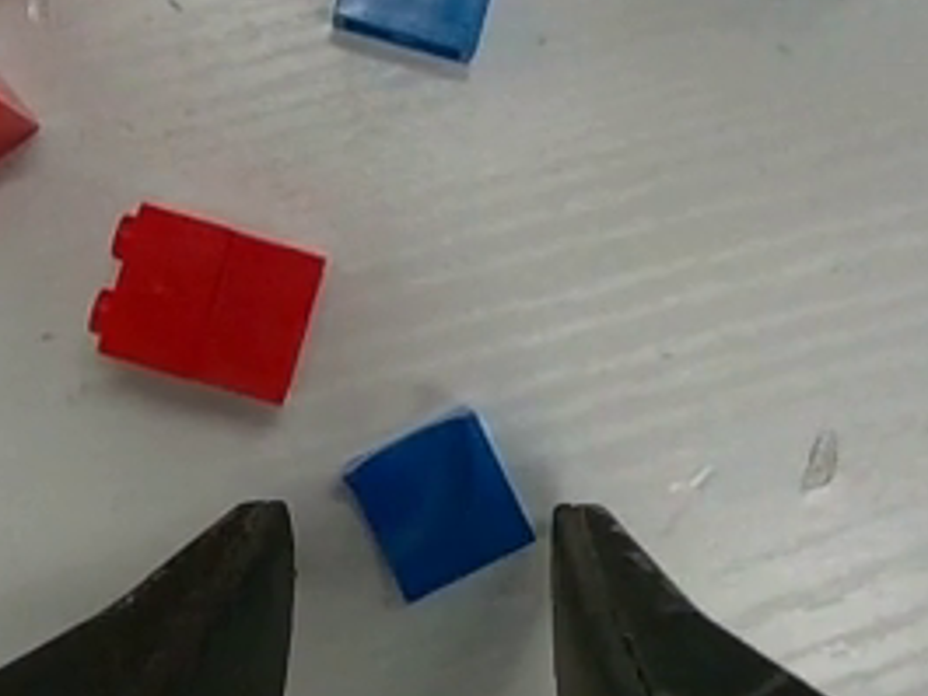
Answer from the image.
### 30 millimeters of clearance, enough for the small blue brick? (Y/N)
Y.

### Guess how far the small blue brick is from the lens.
152 millimeters.

